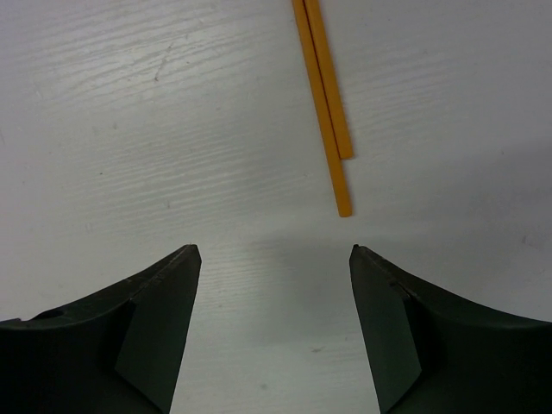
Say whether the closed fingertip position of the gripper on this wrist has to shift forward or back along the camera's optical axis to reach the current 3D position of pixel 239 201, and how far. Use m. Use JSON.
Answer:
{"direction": "forward", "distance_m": 0.037}

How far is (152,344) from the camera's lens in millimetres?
96

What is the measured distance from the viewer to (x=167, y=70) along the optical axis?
174 mm

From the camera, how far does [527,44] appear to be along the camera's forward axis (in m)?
0.15

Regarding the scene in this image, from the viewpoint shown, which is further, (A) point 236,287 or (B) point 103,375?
(A) point 236,287

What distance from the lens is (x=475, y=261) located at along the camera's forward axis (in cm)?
17.9

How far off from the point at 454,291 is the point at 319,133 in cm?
11.3

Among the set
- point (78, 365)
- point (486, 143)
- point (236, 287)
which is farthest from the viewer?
point (236, 287)

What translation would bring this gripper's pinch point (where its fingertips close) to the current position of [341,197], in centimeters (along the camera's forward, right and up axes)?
(2.9, 3.5, 2.5)

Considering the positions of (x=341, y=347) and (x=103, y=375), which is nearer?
(x=103, y=375)

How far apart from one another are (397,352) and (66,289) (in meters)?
0.21

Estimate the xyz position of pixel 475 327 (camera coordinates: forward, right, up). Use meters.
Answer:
(0.057, 0.034, -0.021)

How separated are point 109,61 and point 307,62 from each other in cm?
10.4

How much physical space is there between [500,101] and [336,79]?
3.07 inches

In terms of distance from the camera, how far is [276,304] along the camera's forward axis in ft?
0.65

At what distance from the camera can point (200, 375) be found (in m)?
0.22

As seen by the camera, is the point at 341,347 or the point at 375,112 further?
the point at 341,347

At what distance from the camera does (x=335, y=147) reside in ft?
0.56

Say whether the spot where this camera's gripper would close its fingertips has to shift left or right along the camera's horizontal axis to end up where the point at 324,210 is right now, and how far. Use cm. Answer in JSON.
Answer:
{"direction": "right", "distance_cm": 2.8}

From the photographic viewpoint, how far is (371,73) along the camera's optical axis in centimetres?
16.3

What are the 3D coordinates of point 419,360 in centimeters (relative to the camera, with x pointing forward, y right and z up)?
(7.7, 3.4, -3.6)

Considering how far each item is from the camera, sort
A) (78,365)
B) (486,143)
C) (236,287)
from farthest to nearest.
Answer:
(236,287) > (486,143) > (78,365)

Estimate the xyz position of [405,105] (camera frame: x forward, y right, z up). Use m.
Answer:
(0.165, 0.065, 0.049)

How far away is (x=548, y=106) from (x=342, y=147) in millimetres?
96

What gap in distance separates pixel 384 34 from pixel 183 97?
4.07 inches

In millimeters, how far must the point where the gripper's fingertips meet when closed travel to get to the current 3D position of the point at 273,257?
44

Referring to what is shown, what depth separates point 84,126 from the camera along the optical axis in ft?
0.61
